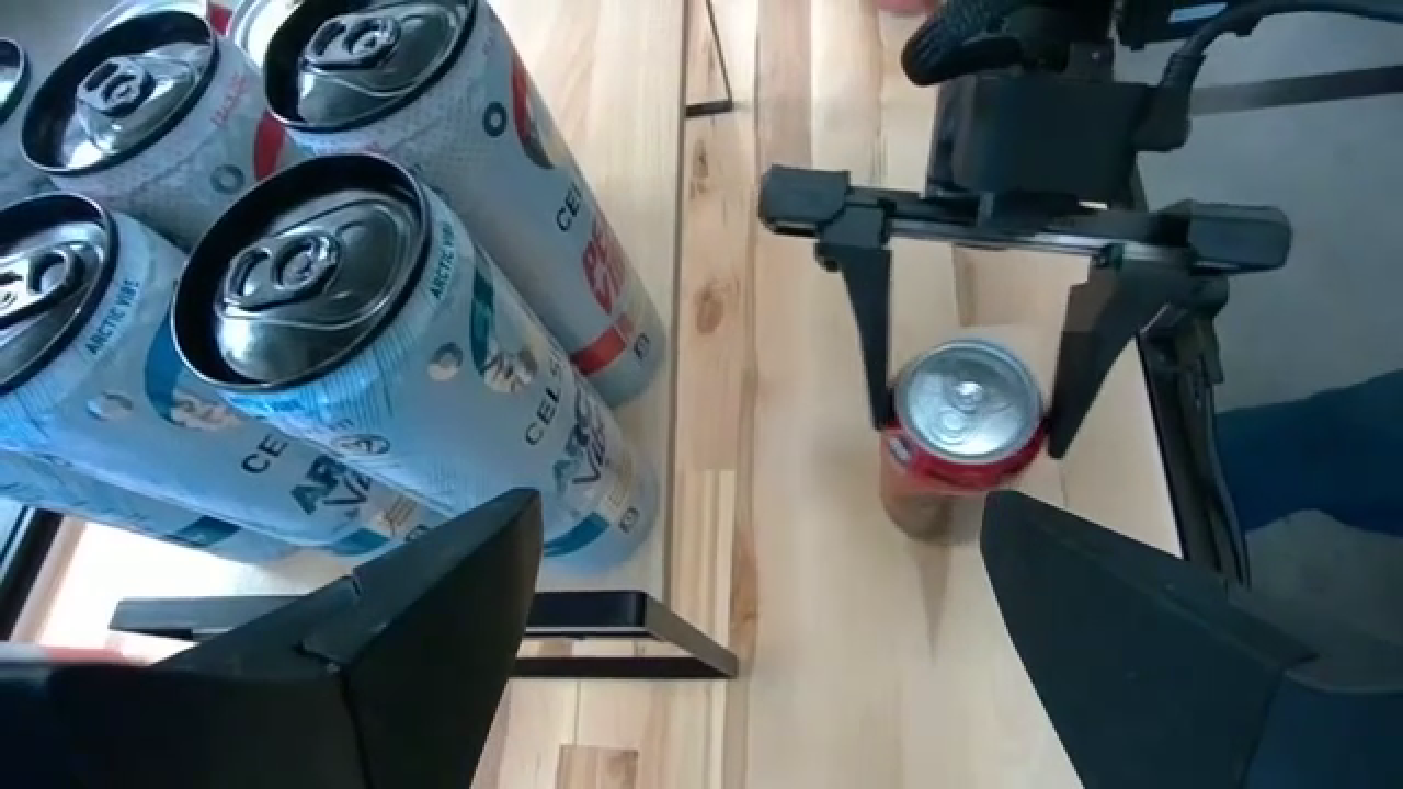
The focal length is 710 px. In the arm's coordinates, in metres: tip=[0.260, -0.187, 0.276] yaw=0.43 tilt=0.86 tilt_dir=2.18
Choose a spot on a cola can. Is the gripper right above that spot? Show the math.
Cola can: pixel (965, 441)
Going straight down, the gripper lands at: (840, 700)
Error right in the picture ≈ 0.057 m
Error up in the picture ≈ 0.073 m
Picture right, in the arm's axes = (cos(yaw), sin(yaw)) = (cos(0.43), sin(0.43)) = (0.909, 0.417)
Picture up, in the arm's axes = (-sin(yaw), cos(yaw)) = (-0.417, 0.909)
Move = error right × picture right + error up × picture up = 0.057 × (0.909, 0.417) + 0.073 × (-0.417, 0.909) = (0.021, 0.090) m
Target = tip + move = (0.260, -0.187) + (0.021, 0.090) = (0.281, -0.097) m
Length of the move = √(0.021² + 0.090²) = 0.092 m
Lined up (within 0.02 m)? 0.092 ≥ 0.02, so no
